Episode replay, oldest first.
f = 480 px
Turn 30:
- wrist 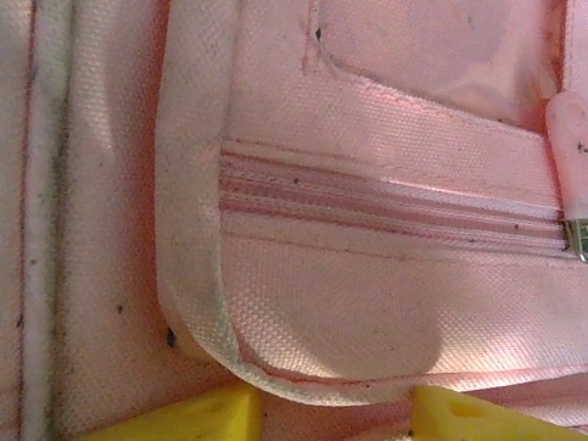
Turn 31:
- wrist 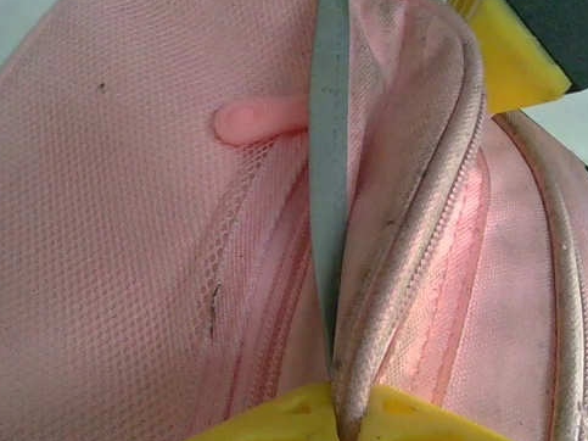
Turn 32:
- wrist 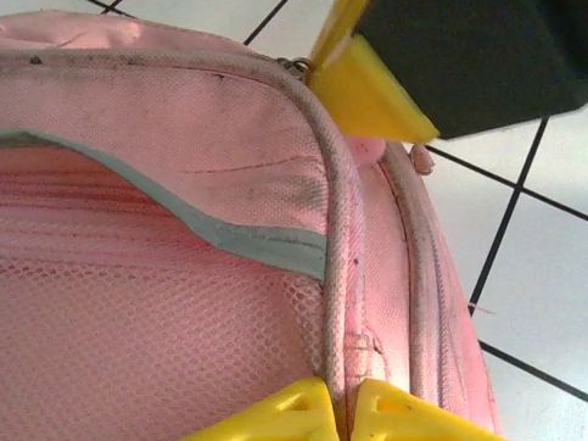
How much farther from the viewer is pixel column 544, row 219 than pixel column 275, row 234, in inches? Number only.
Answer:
6.7
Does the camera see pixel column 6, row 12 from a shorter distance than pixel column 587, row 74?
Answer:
no
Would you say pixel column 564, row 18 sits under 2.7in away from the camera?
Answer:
no
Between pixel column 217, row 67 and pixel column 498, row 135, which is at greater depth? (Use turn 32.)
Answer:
pixel column 498, row 135
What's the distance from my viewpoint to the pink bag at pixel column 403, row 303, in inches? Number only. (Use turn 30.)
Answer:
3.8
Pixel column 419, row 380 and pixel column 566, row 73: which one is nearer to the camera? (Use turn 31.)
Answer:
pixel column 419, row 380
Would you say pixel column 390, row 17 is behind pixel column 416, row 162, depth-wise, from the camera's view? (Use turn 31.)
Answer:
yes
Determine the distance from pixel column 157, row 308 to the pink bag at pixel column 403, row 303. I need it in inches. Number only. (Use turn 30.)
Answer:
1.9
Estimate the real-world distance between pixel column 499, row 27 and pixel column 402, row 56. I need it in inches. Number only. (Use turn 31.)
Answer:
1.0
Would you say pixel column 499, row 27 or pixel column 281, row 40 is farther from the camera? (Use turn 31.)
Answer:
pixel column 281, row 40
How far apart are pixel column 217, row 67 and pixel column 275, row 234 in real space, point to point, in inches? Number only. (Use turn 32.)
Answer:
1.8
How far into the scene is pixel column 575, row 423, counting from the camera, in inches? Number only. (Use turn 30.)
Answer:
4.2
